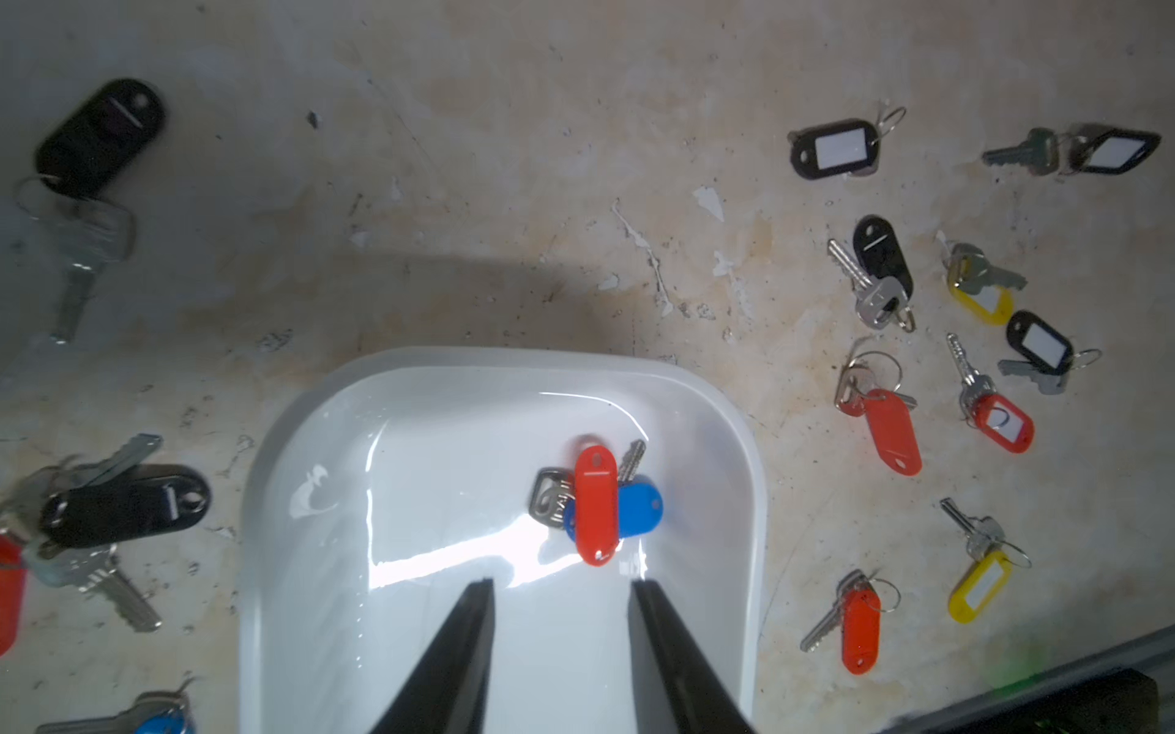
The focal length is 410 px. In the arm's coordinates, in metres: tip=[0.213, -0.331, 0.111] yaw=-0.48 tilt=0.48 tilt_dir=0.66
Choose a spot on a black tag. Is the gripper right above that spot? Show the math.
Black tag: pixel (1034, 337)
Going straight down, the gripper lands at: (530, 476)
Gap right in the picture ~ 0.303 m
Gap up in the picture ~ 0.061 m
Picture right, in the arm's axes = (cos(yaw), sin(yaw)) = (cos(-0.48), sin(-0.48)) = (0.887, -0.462)
Picture up, in the arm's axes = (-sin(yaw), cos(yaw)) = (0.462, 0.887)
Move = gap right * picture right + gap up * picture up = 0.303 * (0.887, -0.462) + 0.061 * (0.462, 0.887) = (0.297, -0.086) m
Goal = tip + move = (0.213, -0.331) + (0.297, -0.086) = (0.510, -0.417) m
Distance to move = sqrt(0.297**2 + (-0.086)**2) = 0.309 m
Lined up (within 0.02 m)? 0.309 >= 0.02, so no
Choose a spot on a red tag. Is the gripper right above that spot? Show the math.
Red tag: pixel (597, 490)
Going straight down, the gripper lands at: (530, 476)
Gap right in the picture ~ 0.029 m
Gap up in the picture ~ -0.004 m
Picture right, in the arm's axes = (cos(yaw), sin(yaw)) = (cos(-0.48), sin(-0.48)) = (0.887, -0.462)
Picture up, in the arm's axes = (-sin(yaw), cos(yaw)) = (0.462, 0.887)
Move = gap right * picture right + gap up * picture up = 0.029 * (0.887, -0.462) + (-0.004) * (0.462, 0.887) = (0.024, -0.017) m
Goal = tip + move = (0.213, -0.331) + (0.024, -0.017) = (0.237, -0.348) m
Distance to move = sqrt(0.024**2 + (-0.017)**2) = 0.029 m
Lined up (within 0.02 m)? 0.029 >= 0.02, so no
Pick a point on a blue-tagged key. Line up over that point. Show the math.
Blue-tagged key: pixel (642, 508)
Going straight down, the gripper lands at: (530, 476)
Gap right in the picture ~ 0.052 m
Gap up in the picture ~ -0.016 m
Picture right, in the arm's axes = (cos(yaw), sin(yaw)) = (cos(-0.48), sin(-0.48)) = (0.887, -0.462)
Picture up, in the arm's axes = (-sin(yaw), cos(yaw)) = (0.462, 0.887)
Move = gap right * picture right + gap up * picture up = 0.052 * (0.887, -0.462) + (-0.016) * (0.462, 0.887) = (0.039, -0.038) m
Goal = tip + move = (0.213, -0.331) + (0.039, -0.038) = (0.252, -0.369) m
Distance to move = sqrt(0.039**2 + (-0.038)**2) = 0.054 m
Lined up before moving (within 0.02 m)? 0.054 >= 0.02, so no
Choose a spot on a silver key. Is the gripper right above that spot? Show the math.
Silver key: pixel (883, 292)
Going straight down, the gripper lands at: (530, 476)
Gap right in the picture ~ 0.190 m
Gap up in the picture ~ 0.083 m
Picture right, in the arm's axes = (cos(yaw), sin(yaw)) = (cos(-0.48), sin(-0.48)) = (0.887, -0.462)
Picture up, in the arm's axes = (-sin(yaw), cos(yaw)) = (0.462, 0.887)
Move = gap right * picture right + gap up * picture up = 0.190 * (0.887, -0.462) + 0.083 * (0.462, 0.887) = (0.207, -0.014) m
Goal = tip + move = (0.213, -0.331) + (0.207, -0.014) = (0.420, -0.345) m
Distance to move = sqrt(0.207**2 + (-0.014)**2) = 0.207 m
Lined up (within 0.02 m)? 0.207 >= 0.02, so no
